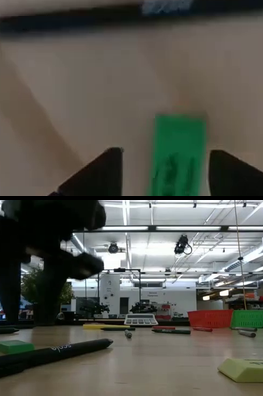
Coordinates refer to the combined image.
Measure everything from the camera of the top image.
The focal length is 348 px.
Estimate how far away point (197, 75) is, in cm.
14.1
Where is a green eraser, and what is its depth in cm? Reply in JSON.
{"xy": [177, 175], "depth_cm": 14.0}
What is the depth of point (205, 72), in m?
0.141
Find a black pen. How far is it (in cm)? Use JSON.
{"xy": [159, 8], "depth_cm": 13.2}
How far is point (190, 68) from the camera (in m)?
0.140
